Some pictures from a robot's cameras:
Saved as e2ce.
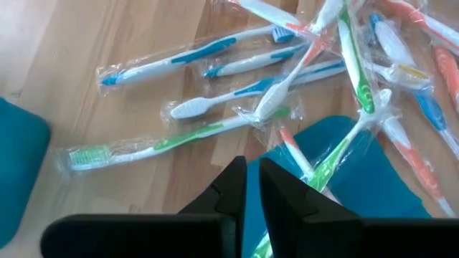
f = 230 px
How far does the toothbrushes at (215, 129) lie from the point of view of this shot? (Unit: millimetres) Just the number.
191
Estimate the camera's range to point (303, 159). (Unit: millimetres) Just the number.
189
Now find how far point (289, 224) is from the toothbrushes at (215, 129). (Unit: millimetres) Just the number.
132
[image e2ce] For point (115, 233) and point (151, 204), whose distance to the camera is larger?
point (151, 204)
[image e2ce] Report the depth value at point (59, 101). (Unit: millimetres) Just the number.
200
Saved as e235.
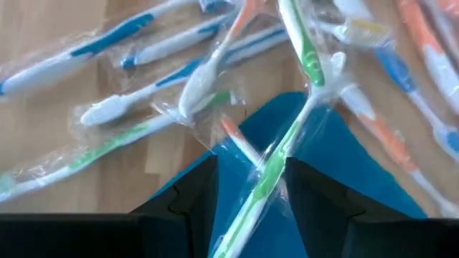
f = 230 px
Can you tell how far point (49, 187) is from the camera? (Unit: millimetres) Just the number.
157
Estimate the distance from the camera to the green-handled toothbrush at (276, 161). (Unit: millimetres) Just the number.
149
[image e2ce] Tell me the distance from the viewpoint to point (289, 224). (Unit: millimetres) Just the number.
64
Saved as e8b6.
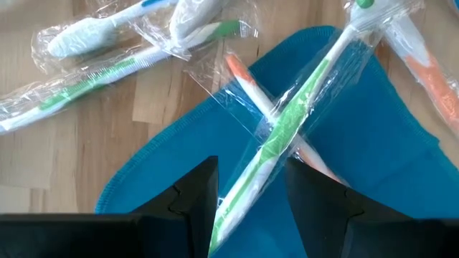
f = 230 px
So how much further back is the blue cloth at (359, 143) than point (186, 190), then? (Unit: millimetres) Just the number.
66
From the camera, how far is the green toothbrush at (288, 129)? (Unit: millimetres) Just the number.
118
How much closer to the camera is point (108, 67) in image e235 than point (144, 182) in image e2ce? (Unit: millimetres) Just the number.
28
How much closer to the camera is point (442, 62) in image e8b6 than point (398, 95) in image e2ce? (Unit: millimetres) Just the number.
56
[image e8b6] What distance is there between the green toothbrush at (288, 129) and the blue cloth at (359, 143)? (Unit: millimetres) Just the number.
51
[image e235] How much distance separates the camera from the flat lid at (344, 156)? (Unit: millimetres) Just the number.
170
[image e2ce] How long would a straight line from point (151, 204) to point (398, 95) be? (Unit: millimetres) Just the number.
223
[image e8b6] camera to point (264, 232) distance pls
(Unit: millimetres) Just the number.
139
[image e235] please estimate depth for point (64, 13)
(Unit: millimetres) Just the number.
169
